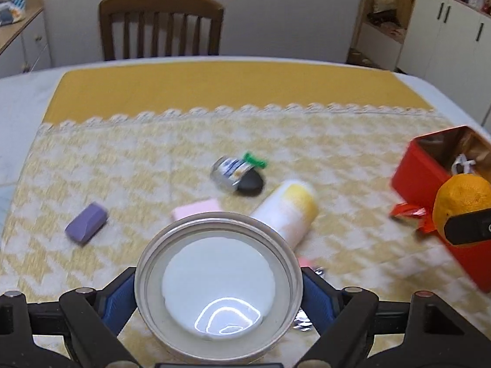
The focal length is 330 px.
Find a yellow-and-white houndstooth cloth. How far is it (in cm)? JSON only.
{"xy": [147, 165], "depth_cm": 34.1}
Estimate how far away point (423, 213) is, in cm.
29.1
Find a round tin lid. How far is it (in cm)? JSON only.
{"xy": [218, 281], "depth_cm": 14.1}
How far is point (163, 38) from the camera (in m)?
1.076
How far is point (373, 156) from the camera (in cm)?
38.9
